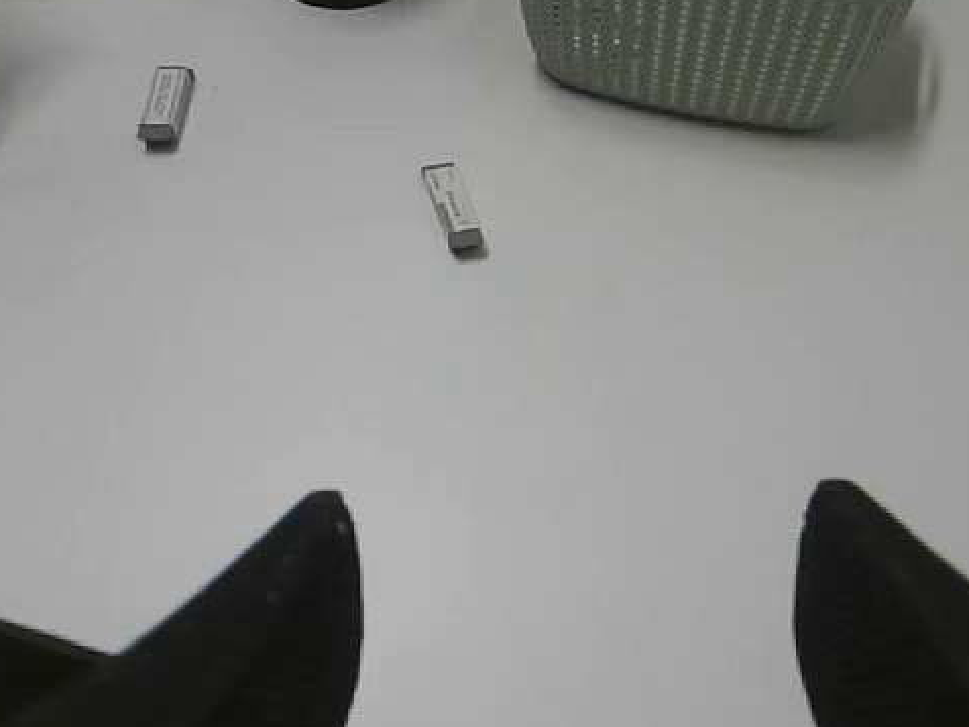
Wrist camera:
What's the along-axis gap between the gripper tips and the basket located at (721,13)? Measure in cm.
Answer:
about 39.6 centimetres
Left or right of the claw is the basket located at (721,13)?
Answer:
right
